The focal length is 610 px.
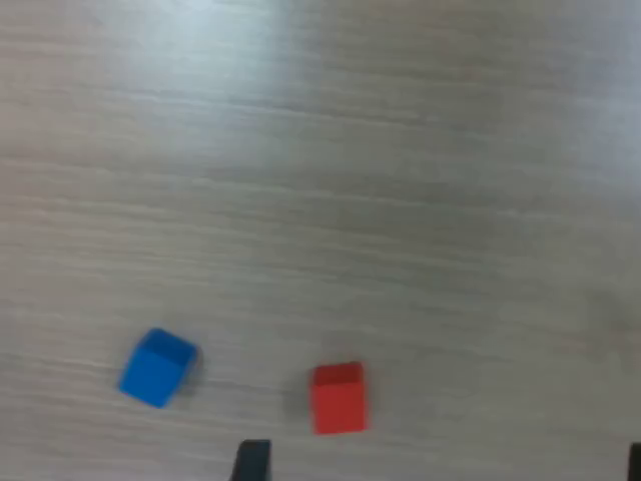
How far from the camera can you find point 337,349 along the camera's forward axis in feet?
1.030

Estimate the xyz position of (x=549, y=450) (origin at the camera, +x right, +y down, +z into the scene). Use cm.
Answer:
(11.8, 10.7, 31.8)

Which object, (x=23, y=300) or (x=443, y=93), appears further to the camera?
(x=23, y=300)

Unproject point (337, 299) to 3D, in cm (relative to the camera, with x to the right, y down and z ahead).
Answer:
(0.9, 2.9, 30.9)

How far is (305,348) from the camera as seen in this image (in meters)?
0.315

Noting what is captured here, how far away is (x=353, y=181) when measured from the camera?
298 mm

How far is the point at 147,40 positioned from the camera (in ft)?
0.956

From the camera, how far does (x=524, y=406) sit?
1.030 feet

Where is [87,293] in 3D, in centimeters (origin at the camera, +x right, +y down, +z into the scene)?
(-11.9, 2.6, 31.6)

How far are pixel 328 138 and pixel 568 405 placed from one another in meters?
0.181

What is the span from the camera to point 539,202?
29.5cm

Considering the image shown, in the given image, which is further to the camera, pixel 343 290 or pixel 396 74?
pixel 343 290

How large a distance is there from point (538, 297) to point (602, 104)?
0.095m

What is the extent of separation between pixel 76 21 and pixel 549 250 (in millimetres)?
250

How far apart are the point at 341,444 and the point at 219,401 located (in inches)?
2.66

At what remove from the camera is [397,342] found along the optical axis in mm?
311

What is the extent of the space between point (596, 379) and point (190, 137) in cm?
23.4

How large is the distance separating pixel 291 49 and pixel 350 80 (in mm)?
31

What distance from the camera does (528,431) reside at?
316 mm

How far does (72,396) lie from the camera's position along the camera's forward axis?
1.072 feet

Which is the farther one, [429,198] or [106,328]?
[106,328]
